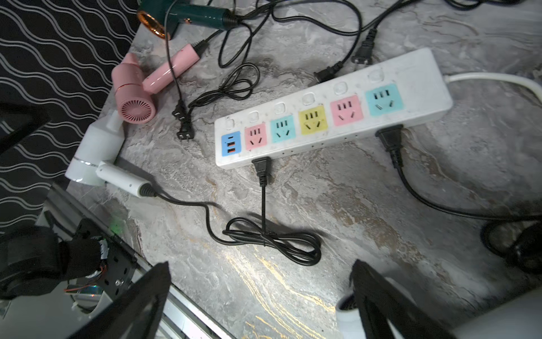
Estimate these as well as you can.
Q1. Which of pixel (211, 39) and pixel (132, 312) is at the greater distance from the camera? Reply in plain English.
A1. Of pixel (211, 39) and pixel (132, 312), the one sitting further away is pixel (211, 39).

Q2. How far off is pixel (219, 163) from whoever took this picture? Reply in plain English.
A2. Looking through the camera, pixel (219, 163) is about 29.8 centimetres away.

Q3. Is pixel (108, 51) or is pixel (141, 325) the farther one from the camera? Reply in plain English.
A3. Of pixel (108, 51) and pixel (141, 325), the one with the larger depth is pixel (108, 51).

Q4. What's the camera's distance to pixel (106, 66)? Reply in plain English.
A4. The depth of pixel (106, 66) is 55.0 centimetres.

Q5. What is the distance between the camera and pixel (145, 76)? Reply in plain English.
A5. The distance from the camera to pixel (145, 76) is 47.4 centimetres.

